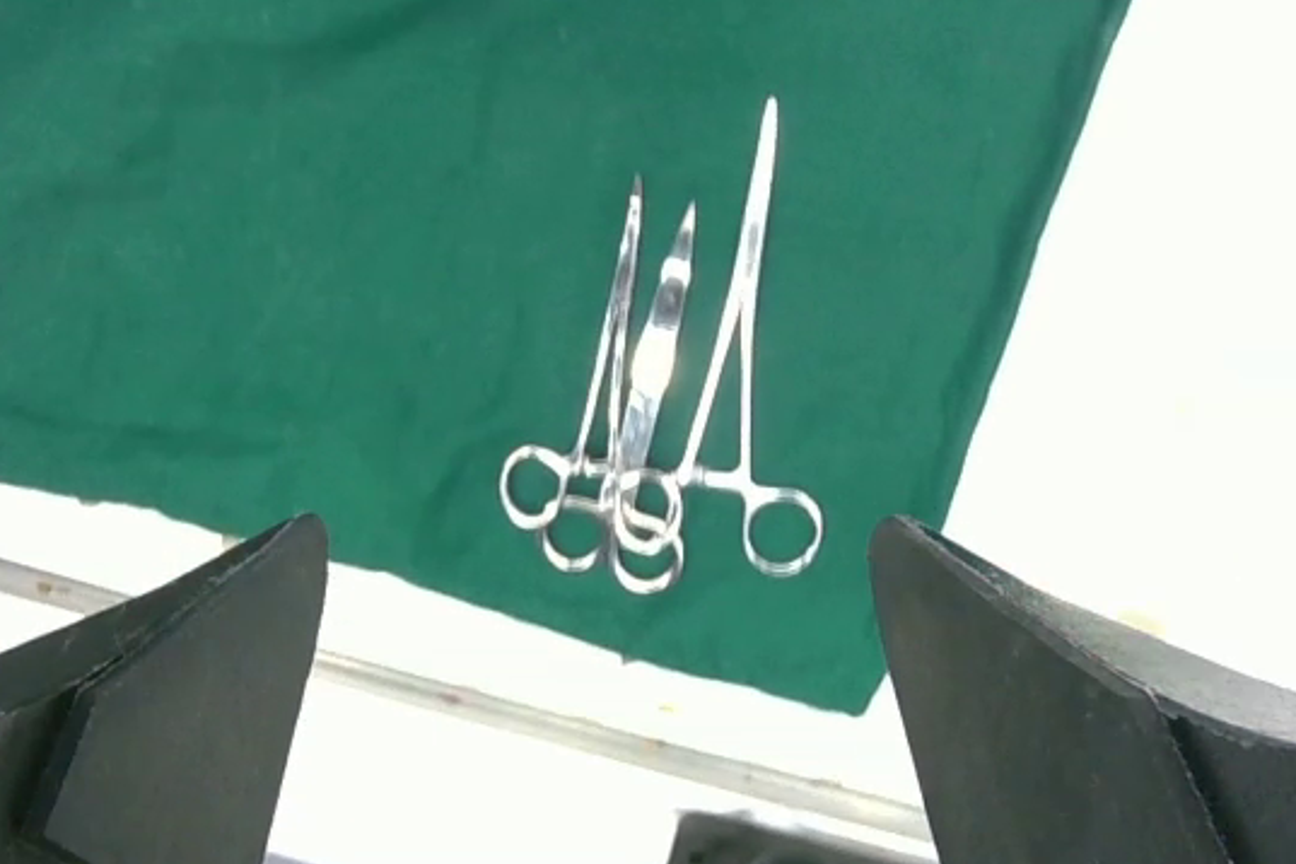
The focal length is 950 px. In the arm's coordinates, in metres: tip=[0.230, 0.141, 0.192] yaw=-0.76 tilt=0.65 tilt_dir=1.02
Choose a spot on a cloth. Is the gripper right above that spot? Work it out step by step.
Cloth: pixel (235, 141)
Where the gripper would land: (689, 351)
Offset right in the picture: about -0.157 m
Offset up in the picture: about 0.070 m
Picture right, in the arm's axes = (cos(yaw), sin(yaw)) = (cos(-0.76), sin(-0.76)) = (0.725, -0.689)
Picture up, in the arm's axes = (-sin(yaw), cos(yaw)) = (0.689, 0.725)
Move = offset right * picture right + offset up * picture up = -0.157 * (0.725, -0.689) + 0.070 * (0.689, 0.725) = (-0.066, 0.159) m
Goal = tip + move = (0.230, 0.141) + (-0.066, 0.159) = (0.164, 0.300) m
Distance to move = sqrt((-0.066)^2 + 0.159^2) = 0.172 m
Lined up (within 0.02 m)? 0.172 >= 0.02, so no
